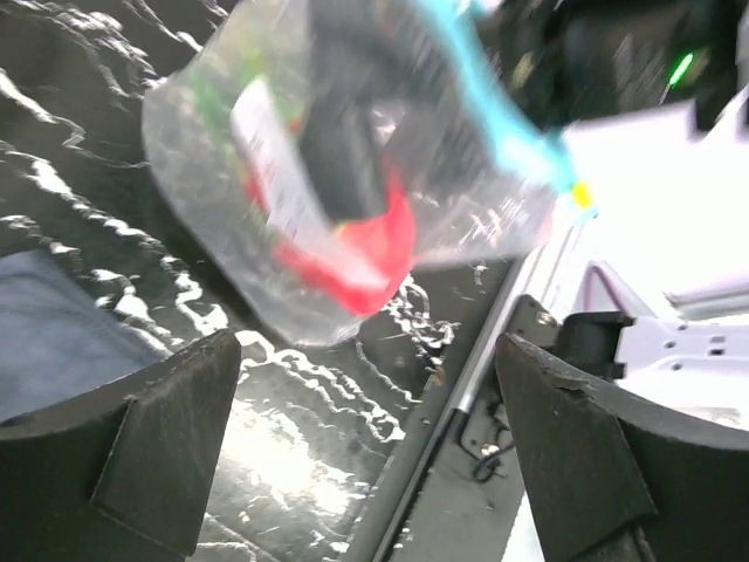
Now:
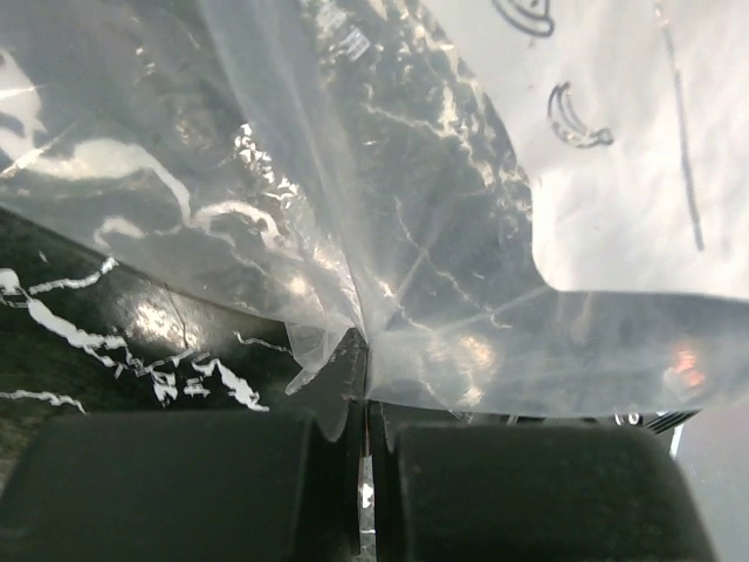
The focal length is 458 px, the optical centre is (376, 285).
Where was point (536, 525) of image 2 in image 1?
on the gripper
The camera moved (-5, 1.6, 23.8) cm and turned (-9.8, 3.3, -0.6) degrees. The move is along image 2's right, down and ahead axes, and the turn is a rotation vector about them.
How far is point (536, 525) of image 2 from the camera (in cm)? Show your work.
Same point in image 1: it moves with the camera, so can't triangulate
Estimated depth ~ 3.0 cm
